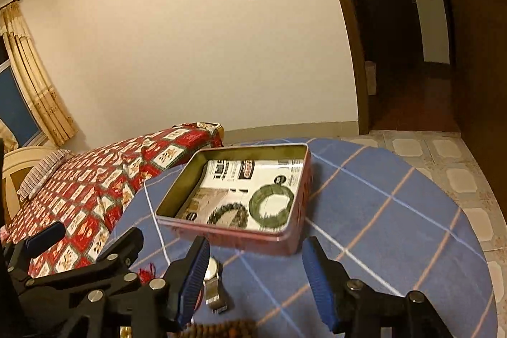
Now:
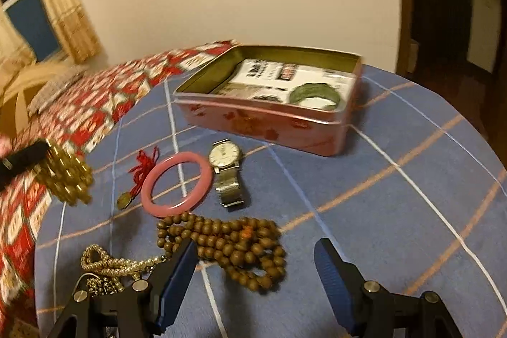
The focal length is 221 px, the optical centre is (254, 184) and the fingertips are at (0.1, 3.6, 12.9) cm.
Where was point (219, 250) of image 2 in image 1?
out of view
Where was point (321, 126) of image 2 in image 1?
[275, 242]
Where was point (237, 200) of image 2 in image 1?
[223, 306]
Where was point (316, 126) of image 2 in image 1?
[271, 242]
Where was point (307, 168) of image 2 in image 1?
[271, 272]
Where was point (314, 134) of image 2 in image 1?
[272, 245]
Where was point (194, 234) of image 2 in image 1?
[197, 337]
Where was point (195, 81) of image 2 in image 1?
[170, 197]
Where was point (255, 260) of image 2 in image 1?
out of view
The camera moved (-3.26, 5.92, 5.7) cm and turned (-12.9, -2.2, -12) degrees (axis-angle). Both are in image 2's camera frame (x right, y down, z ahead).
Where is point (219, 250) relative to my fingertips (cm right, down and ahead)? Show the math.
Match in image 1: out of view, so can't triangulate
Depth by eye ≈ 13.9 cm
Right of the camera ≈ -2.3 cm
Down from the camera ≈ 4.4 cm
Offset = (right, down, depth) − fingertips = (-2.3, 4.4, 13.9) − (0.1, 3.6, 12.9) = (-2.4, 0.8, 1.0) cm
Is that point where the fingertips would close? maybe
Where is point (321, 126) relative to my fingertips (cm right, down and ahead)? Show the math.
Match in image 1: (275, 242)
Lens distortion: too large to triangulate
Depth by eye ≈ 16.9 cm
Right of the camera ≈ 5.4 cm
Down from the camera ≈ -4.7 cm
Offset = (right, down, depth) − fingertips = (5.4, -4.7, 16.9) − (0.1, 3.6, 12.9) = (5.3, -8.3, 4.0) cm
Is that point where the fingertips would close? no
